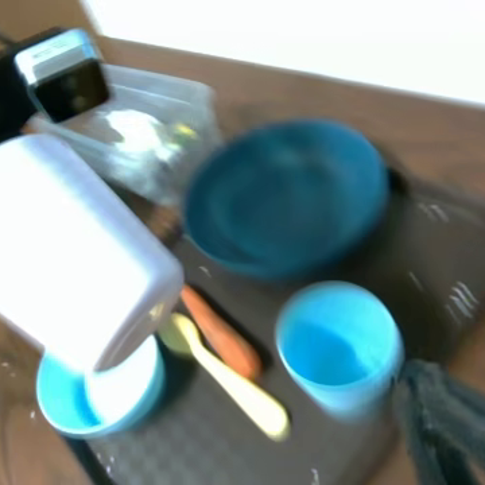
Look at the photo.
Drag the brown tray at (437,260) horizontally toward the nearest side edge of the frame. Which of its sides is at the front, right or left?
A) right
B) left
A
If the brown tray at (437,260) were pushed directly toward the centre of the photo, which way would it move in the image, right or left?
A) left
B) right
A
